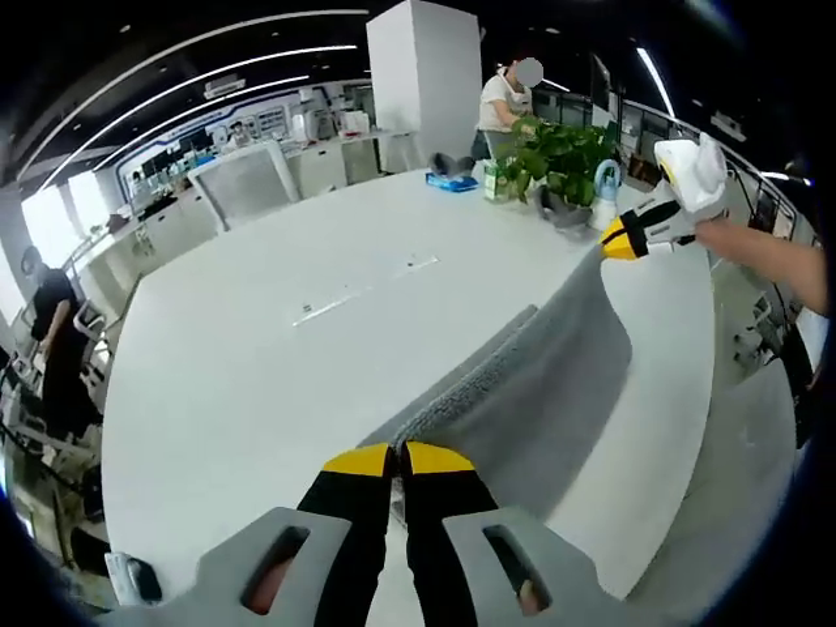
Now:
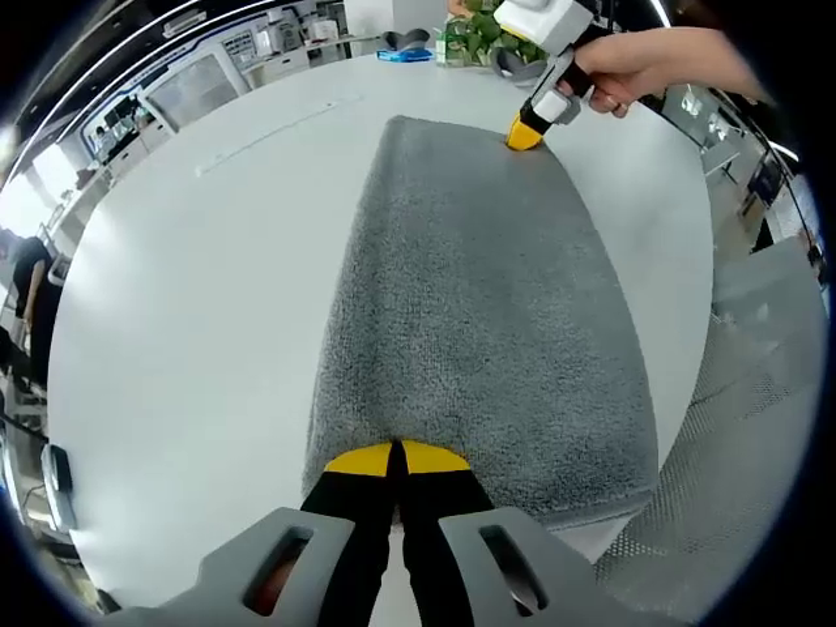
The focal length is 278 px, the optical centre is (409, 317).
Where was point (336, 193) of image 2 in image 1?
hidden
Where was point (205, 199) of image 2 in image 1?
[317, 368]
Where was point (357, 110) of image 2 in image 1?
[441, 280]
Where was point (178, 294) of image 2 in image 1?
hidden
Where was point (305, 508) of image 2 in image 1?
on the gripper
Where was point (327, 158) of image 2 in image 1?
[438, 354]
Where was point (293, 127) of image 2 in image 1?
[384, 291]
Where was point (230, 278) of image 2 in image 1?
hidden
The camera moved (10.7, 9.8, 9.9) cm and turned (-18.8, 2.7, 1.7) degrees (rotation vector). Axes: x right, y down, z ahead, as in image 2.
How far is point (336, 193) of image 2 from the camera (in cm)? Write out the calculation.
In image 1: hidden, so can't triangulate
Estimated depth ≈ 21.2 cm
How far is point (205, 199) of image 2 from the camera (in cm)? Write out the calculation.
In image 1: (317, 368)
Lens distortion: too large to triangulate
Estimated depth ≈ 24.0 cm
